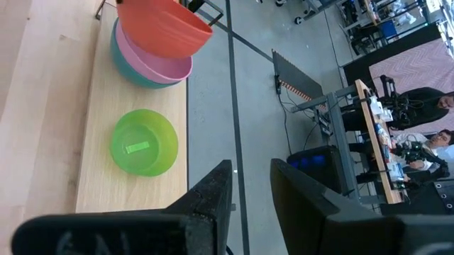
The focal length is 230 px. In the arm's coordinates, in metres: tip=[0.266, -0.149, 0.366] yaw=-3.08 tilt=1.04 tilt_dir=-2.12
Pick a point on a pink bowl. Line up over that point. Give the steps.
Pink bowl: pixel (157, 64)
Going straight down, the gripper lands at: (64, 211)
Offset right in the image ≈ 0.054 m
Offset up in the image ≈ 0.240 m
Image right, in the arm's axes = (cos(yaw), sin(yaw)) = (cos(-3.08), sin(-3.08)) = (-0.998, -0.062)
Image up, in the arm's axes = (-sin(yaw), cos(yaw)) = (0.062, -0.998)
Move = offset right * image right + offset up * image up = 0.054 * (-0.998, -0.062) + 0.240 * (0.062, -0.998) = (-0.039, -0.243) m
Goal = tip + move = (0.266, -0.149) + (-0.039, -0.243) = (0.227, -0.392) m
Distance to move = sqrt((-0.039)^2 + (-0.243)^2) = 0.246 m
Already lined up (within 0.02 m)? 0.246 >= 0.02, so no
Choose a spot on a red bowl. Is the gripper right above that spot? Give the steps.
Red bowl: pixel (164, 27)
Going straight down, the gripper lands at: (64, 211)
Offset right in the image ≈ 0.020 m
Offset up in the image ≈ 0.239 m
Image right, in the arm's axes = (cos(yaw), sin(yaw)) = (cos(-3.08), sin(-3.08)) = (-0.998, -0.062)
Image up, in the arm's axes = (-sin(yaw), cos(yaw)) = (0.062, -0.998)
Move = offset right * image right + offset up * image up = 0.020 * (-0.998, -0.062) + 0.239 * (0.062, -0.998) = (-0.005, -0.240) m
Goal = tip + move = (0.266, -0.149) + (-0.005, -0.240) = (0.261, -0.389) m
Distance to move = sqrt((-0.005)^2 + (-0.240)^2) = 0.240 m
Lined up (within 0.02 m)? 0.240 >= 0.02, so no
